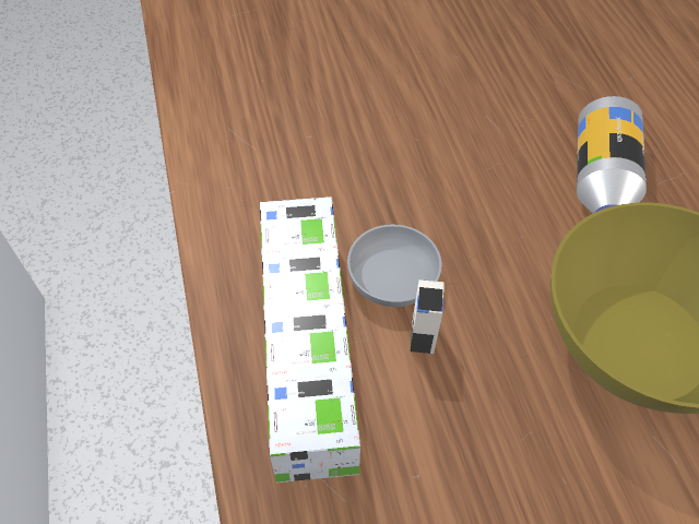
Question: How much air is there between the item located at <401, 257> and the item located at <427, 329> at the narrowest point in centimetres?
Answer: 0.8

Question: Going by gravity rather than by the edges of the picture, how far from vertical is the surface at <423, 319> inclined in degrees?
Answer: 0

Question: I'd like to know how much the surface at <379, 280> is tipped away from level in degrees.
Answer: 0

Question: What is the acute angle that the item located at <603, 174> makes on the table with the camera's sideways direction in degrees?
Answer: 79

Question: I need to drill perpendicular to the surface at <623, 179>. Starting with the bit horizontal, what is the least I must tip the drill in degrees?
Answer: 57

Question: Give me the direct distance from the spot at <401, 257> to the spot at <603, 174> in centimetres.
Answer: 19.7

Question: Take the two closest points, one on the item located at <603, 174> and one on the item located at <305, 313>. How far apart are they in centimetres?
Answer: 23.2

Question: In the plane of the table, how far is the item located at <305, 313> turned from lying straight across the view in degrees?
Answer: 84

